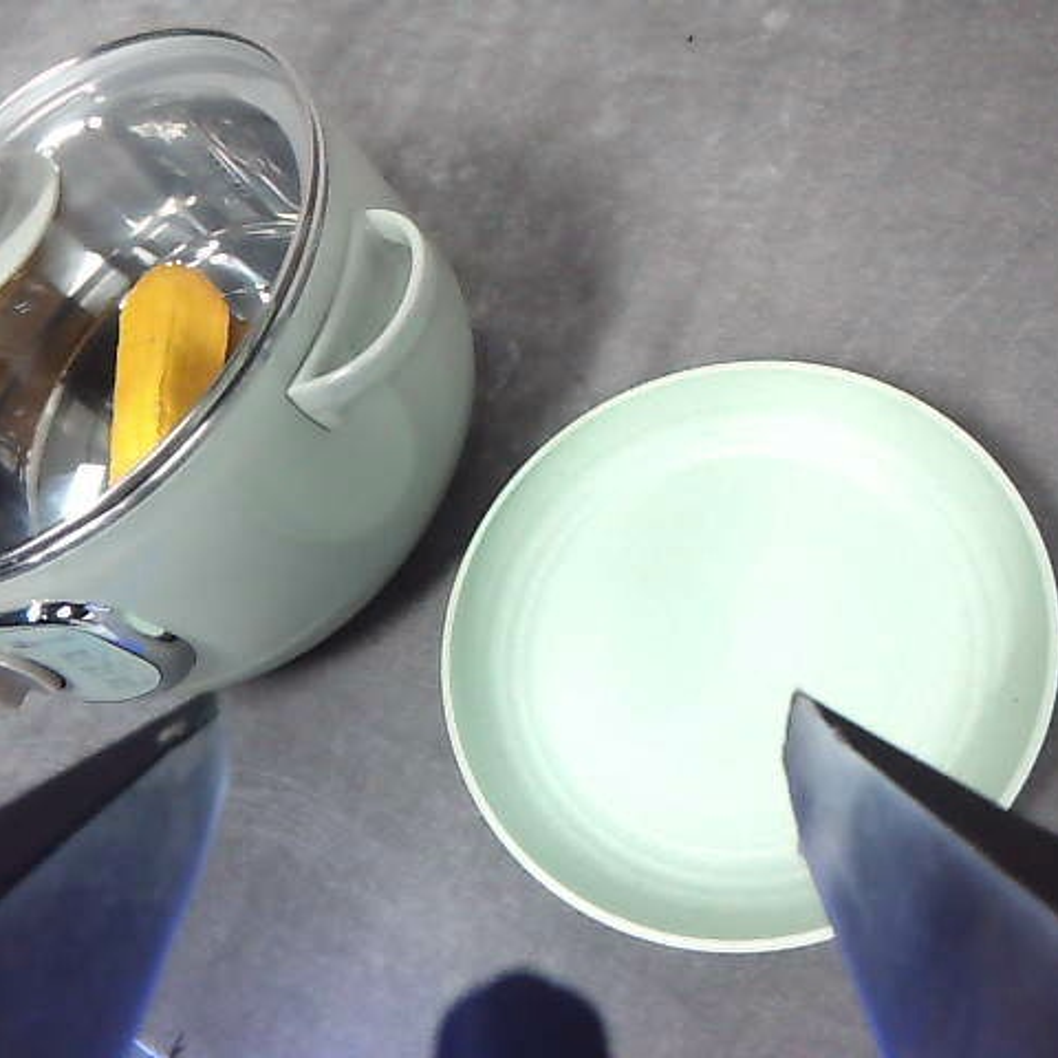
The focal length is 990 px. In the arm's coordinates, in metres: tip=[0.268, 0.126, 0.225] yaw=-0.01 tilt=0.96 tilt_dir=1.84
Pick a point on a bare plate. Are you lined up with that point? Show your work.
Bare plate: at (752, 640)
Spot straight below the gripper: (737, 937)
Offset right in the picture ≈ 0.014 m
Offset up in the picture ≈ 0.096 m
Picture right, in the arm's axes = (cos(yaw), sin(yaw)) = (cos(-0.01), sin(-0.01)) = (1.000, -0.010)
Picture up, in the arm's axes = (-sin(yaw), cos(yaw)) = (0.010, 1.000)
Move = offset right · picture right + offset up · picture up = 0.014 · (1.000, -0.010) + 0.096 · (0.010, 1.000) = (0.015, 0.096) m
Goal = tip + move = (0.268, 0.126) + (0.015, 0.096) = (0.283, 0.222) m
Length of the move = √(0.015² + 0.096²) = 0.097 m
Lined up (within 0.02 m)? 0.097 ≥ 0.02, so no
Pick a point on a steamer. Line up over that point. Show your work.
Steamer: at (258, 508)
Spot straight below the gripper: (737, 937)
Offset right in the picture ≈ -0.128 m
Offset up in the picture ≈ 0.124 m
Picture right, in the arm's axes = (cos(yaw), sin(yaw)) = (cos(-0.01), sin(-0.01)) = (1.000, -0.010)
Picture up, in the arm's axes = (-sin(yaw), cos(yaw)) = (0.010, 1.000)
Move = offset right · picture right + offset up · picture up = -0.128 · (1.000, -0.010) + 0.124 · (0.010, 1.000) = (-0.127, 0.125) m
Goal = tip + move = (0.268, 0.126) + (-0.127, 0.125) = (0.141, 0.251) m
Length of the move = √((-0.127)² + 0.125²) = 0.178 m
Already lined up (within 0.02 m)? 0.178 ≥ 0.02, so no
